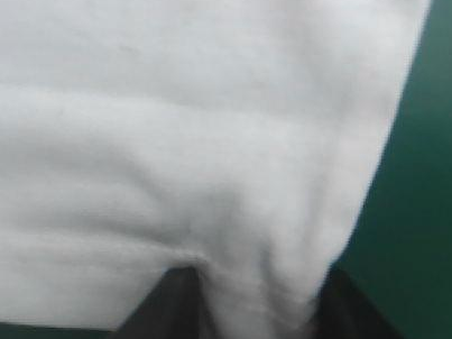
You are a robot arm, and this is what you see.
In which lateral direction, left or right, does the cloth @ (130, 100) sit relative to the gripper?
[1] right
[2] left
2

